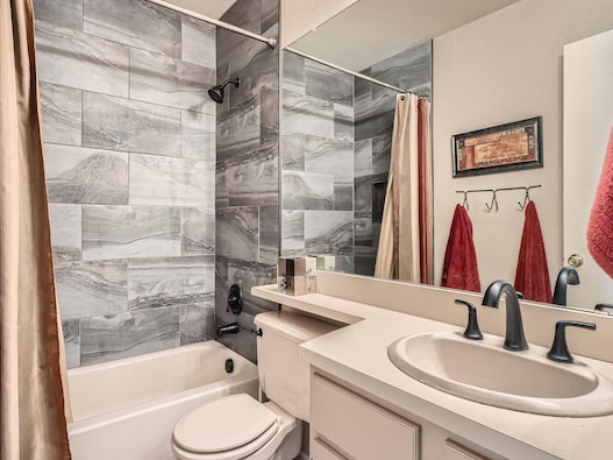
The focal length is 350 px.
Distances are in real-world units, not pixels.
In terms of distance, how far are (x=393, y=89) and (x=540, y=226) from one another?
71cm

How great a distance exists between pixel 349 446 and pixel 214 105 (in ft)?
7.21

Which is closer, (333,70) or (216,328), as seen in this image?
(333,70)

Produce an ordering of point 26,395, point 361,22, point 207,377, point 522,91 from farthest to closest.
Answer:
1. point 207,377
2. point 361,22
3. point 26,395
4. point 522,91

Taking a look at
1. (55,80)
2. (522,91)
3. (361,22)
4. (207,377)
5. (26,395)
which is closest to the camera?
(522,91)

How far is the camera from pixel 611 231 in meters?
0.56

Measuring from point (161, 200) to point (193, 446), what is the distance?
1.43m

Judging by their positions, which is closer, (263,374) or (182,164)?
(263,374)

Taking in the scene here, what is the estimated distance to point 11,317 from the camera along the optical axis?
3.63 feet

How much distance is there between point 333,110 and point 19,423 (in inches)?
68.3

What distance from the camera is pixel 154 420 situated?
1532mm

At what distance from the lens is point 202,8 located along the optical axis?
2243 millimetres

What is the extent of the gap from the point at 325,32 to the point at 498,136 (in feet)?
3.15

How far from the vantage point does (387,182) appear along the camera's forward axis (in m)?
1.41

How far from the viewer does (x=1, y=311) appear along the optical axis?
1101mm

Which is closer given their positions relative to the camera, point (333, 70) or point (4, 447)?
point (4, 447)

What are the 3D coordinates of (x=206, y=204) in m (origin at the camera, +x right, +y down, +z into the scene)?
(-0.69, -0.18, 2.35)

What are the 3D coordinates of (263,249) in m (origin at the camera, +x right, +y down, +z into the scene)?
(-0.24, 0.11, 1.94)

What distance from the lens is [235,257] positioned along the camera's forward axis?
218 cm

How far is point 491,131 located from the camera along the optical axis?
3.53 ft

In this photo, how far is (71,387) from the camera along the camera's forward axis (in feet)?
5.84

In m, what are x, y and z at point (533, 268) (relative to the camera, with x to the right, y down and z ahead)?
(0.62, 0.10, 1.00)

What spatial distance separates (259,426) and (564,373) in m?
1.02
